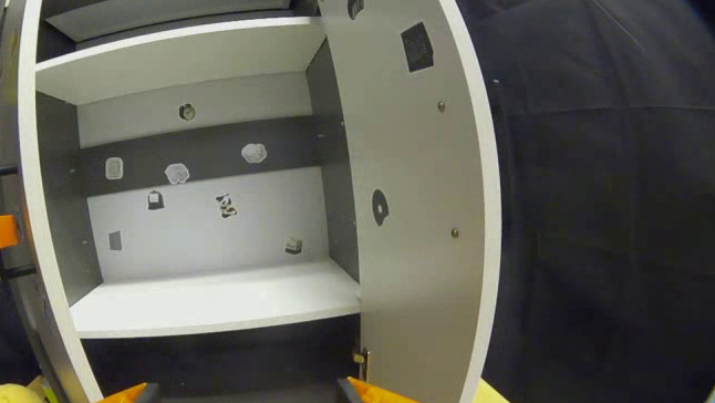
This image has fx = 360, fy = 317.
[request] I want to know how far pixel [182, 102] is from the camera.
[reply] 530 millimeters.
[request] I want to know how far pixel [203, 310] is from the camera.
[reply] 396 millimeters.
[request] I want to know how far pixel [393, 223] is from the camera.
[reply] 320 millimeters.
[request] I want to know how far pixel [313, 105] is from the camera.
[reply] 584 millimeters.
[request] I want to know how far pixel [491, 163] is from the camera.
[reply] 196 millimeters.
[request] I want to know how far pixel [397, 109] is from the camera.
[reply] 277 millimeters.
